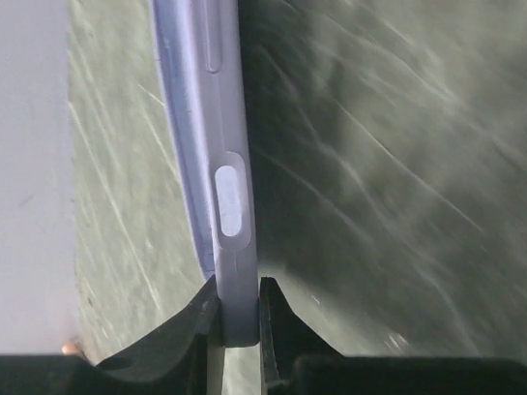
Q: What's the along-axis gap between the gripper tips and the lilac case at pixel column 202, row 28 (centimetres)? Digits only.
A: 1.6
Q: side-to-side offset of the lilac case from fingertips
Use centimetres. Digits only. Use signs: + is left.
A: 0.8
